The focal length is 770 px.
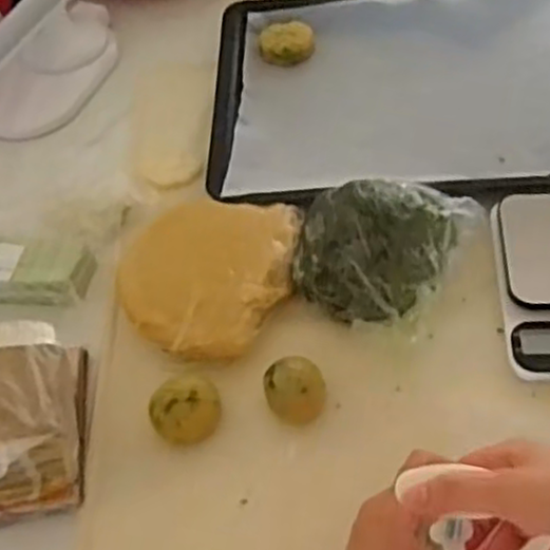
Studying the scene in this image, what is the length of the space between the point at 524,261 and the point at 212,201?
0.934 ft

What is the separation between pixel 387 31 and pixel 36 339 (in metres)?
0.512

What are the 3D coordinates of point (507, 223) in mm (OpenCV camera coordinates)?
(199, -44, 644)

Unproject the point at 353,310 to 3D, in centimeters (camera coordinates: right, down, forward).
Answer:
(6.3, 2.8, 61.2)

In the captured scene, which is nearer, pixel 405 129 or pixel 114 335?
pixel 114 335

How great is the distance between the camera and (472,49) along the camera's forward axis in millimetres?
810

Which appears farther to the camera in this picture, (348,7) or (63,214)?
(348,7)

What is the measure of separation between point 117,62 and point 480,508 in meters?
0.667

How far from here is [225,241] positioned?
26.62 inches

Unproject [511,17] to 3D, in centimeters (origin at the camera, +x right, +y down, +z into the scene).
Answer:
(25.9, -28.3, 81.6)

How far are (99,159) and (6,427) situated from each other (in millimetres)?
342

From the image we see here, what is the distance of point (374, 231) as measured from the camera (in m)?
0.613

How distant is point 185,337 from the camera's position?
0.625 m

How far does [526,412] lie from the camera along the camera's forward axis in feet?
1.902

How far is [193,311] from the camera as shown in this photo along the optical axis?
0.633m

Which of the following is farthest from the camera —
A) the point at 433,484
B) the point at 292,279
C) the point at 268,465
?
the point at 292,279

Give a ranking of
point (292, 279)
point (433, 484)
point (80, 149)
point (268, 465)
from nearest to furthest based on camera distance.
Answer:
point (433, 484), point (268, 465), point (292, 279), point (80, 149)

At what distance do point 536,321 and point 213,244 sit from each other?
0.279 metres

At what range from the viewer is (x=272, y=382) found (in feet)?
1.935

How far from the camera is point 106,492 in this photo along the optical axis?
583 mm

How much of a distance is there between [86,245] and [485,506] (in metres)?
0.442

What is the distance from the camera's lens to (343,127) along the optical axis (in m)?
0.778
